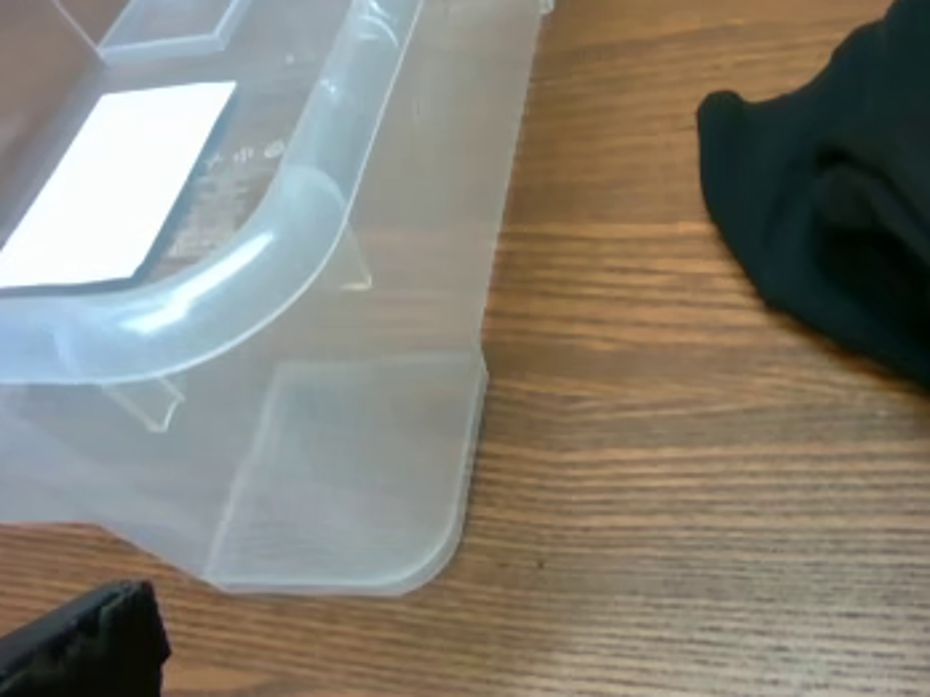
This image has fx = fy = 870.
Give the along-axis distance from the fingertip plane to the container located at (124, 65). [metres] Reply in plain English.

Projected onto the approach axis, the distance from the fingertips to the container located at (124, 65) comes to 0.375 m.

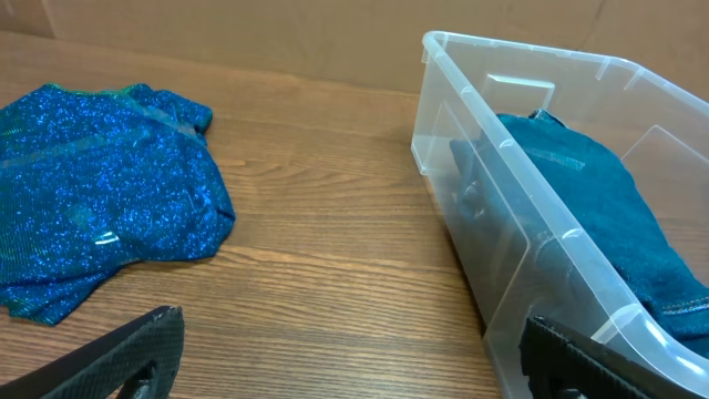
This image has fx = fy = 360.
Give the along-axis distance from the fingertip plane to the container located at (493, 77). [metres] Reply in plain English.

Projected onto the approach axis, the distance from the fingertips to the container located at (493, 77) comes to 0.380 m.

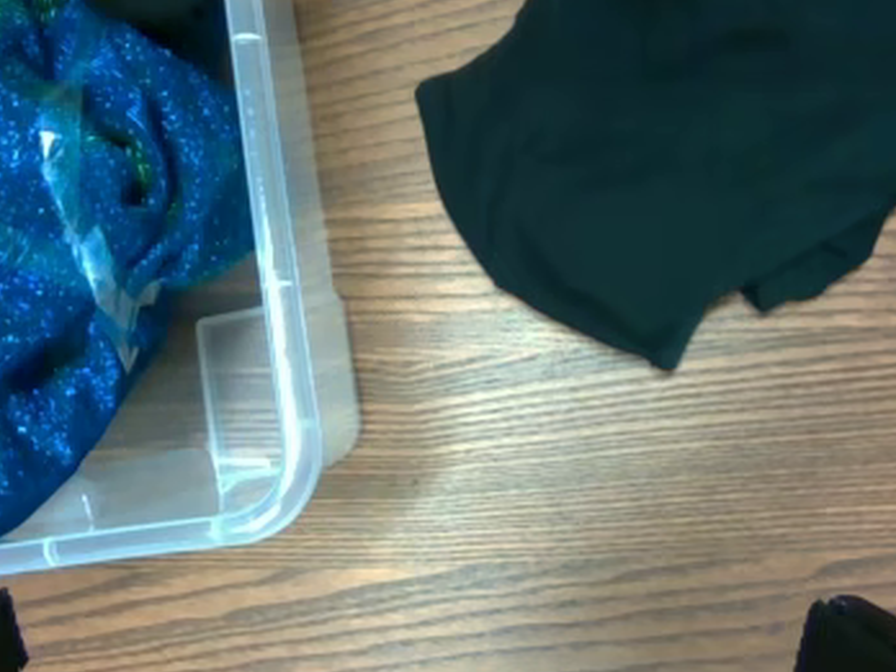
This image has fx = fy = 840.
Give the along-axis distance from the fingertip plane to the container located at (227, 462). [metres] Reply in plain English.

Projected onto the approach axis, the distance from the fingertips to the container located at (227, 462) comes to 0.253 m.

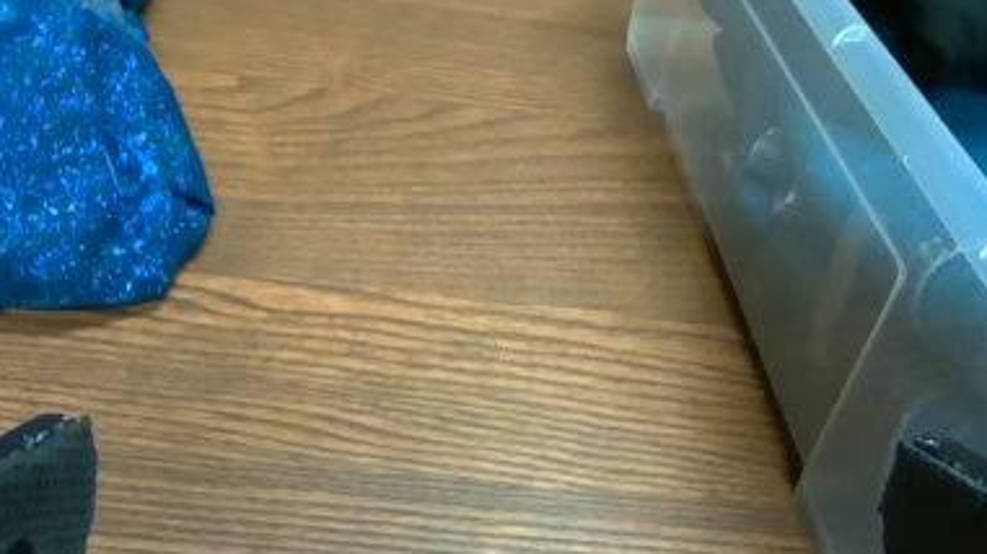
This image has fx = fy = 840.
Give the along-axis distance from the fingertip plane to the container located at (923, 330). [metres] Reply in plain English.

Projected onto the approach axis, the distance from the fingertips to the container located at (923, 330) comes to 0.095 m.

